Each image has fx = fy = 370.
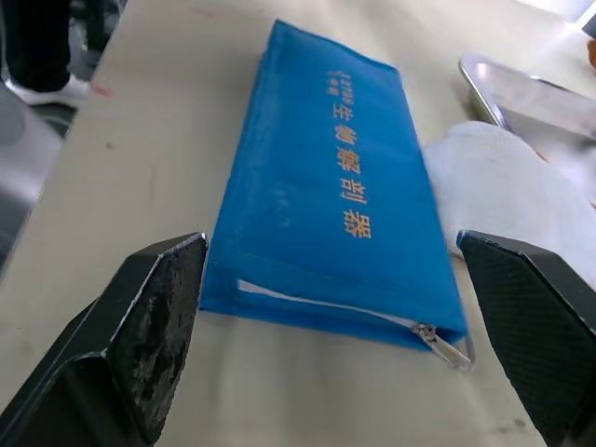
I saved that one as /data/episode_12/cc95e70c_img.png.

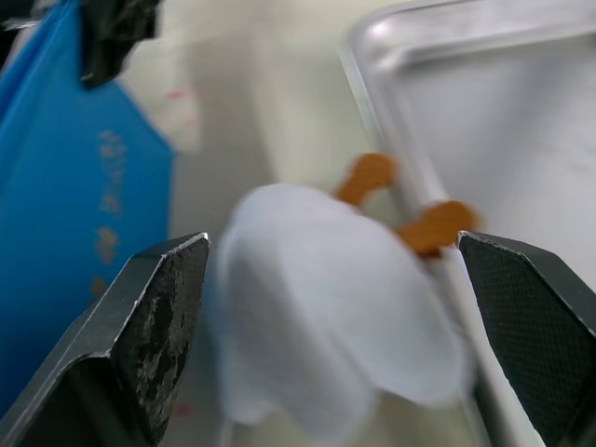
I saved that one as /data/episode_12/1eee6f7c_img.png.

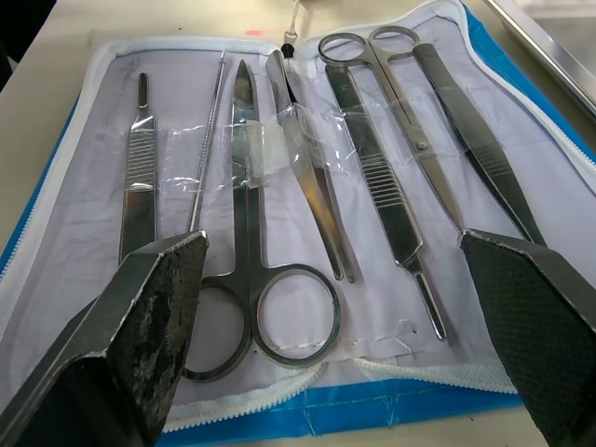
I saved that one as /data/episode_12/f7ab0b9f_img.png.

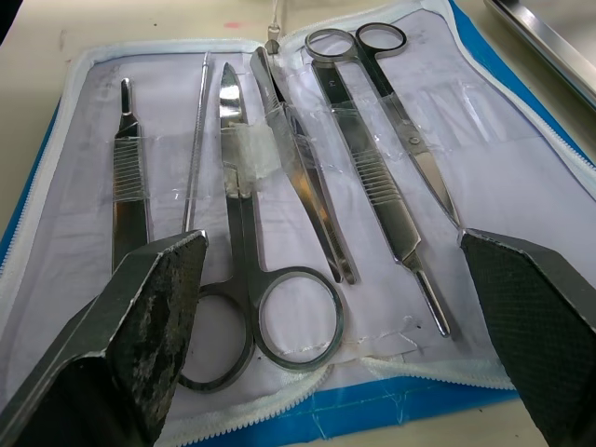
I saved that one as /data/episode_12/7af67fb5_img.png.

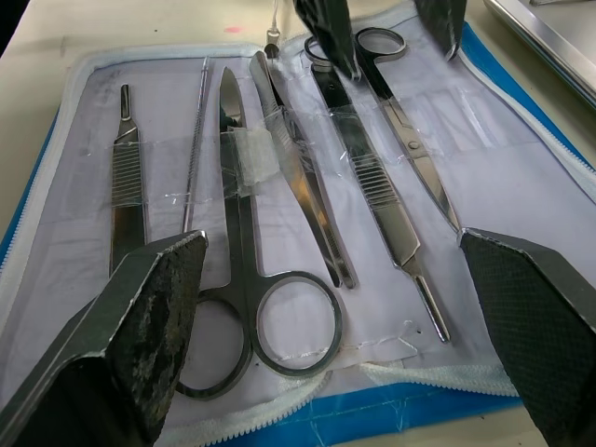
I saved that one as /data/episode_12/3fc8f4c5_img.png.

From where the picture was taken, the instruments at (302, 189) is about 118 millimetres away.
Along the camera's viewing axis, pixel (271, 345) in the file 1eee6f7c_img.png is 98 millimetres out.
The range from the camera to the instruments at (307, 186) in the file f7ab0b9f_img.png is 114 millimetres.
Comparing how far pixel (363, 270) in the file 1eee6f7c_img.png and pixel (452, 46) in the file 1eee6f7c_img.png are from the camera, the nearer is pixel (363, 270) in the file 1eee6f7c_img.png.
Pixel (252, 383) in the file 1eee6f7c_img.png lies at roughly 101 millimetres from the camera.
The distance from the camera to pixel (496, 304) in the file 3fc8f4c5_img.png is 81 millimetres.
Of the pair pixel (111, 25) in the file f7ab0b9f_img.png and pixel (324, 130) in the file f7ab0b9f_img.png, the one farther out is pixel (111, 25) in the file f7ab0b9f_img.png.
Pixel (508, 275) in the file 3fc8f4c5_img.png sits 77 millimetres from the camera.
